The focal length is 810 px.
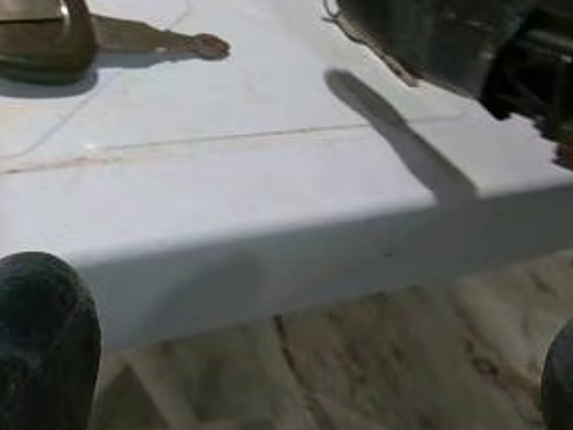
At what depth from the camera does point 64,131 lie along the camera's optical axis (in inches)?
7.74

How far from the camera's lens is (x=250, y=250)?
7.93 inches

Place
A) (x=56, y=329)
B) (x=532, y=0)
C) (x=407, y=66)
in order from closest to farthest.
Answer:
(x=56, y=329)
(x=532, y=0)
(x=407, y=66)

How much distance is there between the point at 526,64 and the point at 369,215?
0.054 meters

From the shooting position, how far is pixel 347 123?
0.238m

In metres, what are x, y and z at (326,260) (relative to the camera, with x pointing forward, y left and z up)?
(0.220, -0.011, -0.013)

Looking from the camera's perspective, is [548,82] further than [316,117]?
No

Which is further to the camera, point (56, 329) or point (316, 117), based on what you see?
point (316, 117)

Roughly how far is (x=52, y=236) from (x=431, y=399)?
1002mm

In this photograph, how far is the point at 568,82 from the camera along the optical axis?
19.2 cm

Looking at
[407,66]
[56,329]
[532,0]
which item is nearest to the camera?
[56,329]

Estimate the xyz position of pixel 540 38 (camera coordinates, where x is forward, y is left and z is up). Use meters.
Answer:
(0.196, -0.060, 0.042)

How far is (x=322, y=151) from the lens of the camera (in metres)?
0.226

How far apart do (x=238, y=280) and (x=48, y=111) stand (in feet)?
0.207

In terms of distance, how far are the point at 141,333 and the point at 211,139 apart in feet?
0.178

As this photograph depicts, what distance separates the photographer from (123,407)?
3.069ft

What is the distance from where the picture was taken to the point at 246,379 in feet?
3.357

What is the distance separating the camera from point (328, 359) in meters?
1.095

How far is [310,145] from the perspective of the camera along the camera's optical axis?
0.742ft

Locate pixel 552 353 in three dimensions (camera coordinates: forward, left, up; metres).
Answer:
(0.101, -0.034, -0.018)

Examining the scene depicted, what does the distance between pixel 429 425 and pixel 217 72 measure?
3.034 ft

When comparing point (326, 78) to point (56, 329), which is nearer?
point (56, 329)

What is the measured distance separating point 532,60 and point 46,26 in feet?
0.390
